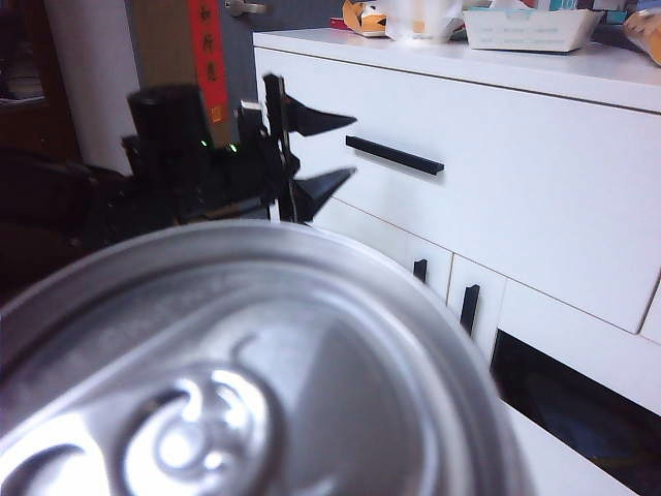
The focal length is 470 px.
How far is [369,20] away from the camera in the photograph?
24.60 inches

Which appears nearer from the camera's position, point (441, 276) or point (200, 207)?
point (200, 207)

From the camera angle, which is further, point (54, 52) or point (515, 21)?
point (54, 52)

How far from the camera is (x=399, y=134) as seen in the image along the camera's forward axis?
56.5 cm

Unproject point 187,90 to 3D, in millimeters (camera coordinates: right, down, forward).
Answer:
(-117, -123, 371)

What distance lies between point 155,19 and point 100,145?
65.8 centimetres

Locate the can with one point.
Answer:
(228, 373)

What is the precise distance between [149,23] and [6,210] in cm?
170.0

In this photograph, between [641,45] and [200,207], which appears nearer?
[200,207]

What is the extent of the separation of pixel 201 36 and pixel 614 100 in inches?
72.93

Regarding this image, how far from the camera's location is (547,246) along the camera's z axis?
1.526ft

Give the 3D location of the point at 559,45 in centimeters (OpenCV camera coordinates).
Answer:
(23.3, -21.0, 49.3)

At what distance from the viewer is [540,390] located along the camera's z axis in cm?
52.9

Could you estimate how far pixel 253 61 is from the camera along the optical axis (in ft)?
4.62

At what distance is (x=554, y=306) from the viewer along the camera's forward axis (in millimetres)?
481

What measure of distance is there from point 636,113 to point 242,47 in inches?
48.89

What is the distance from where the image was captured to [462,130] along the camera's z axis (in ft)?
1.63

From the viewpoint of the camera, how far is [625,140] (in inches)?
15.04
